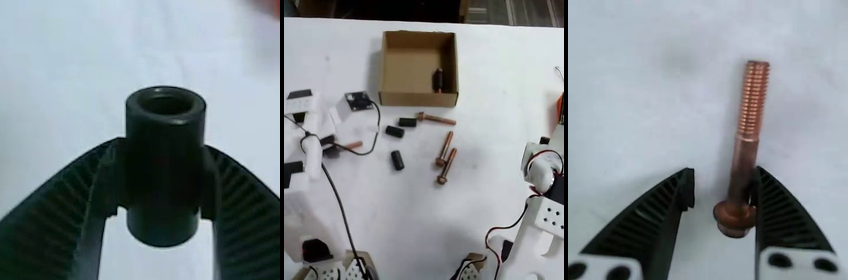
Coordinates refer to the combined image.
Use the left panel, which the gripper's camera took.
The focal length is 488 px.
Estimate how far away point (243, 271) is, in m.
0.088
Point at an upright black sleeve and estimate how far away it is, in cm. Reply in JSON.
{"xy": [166, 121], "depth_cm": 11.9}
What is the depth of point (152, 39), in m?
0.256
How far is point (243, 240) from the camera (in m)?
0.097
